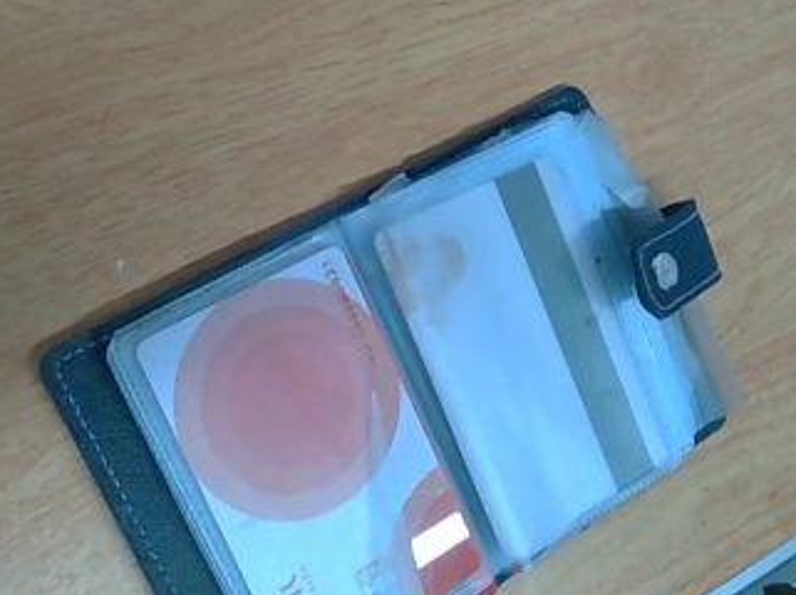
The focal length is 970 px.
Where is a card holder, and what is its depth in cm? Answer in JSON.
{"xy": [338, 432], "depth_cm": 22.0}
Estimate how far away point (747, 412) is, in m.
0.28
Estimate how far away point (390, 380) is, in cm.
22.5
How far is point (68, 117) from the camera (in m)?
0.21
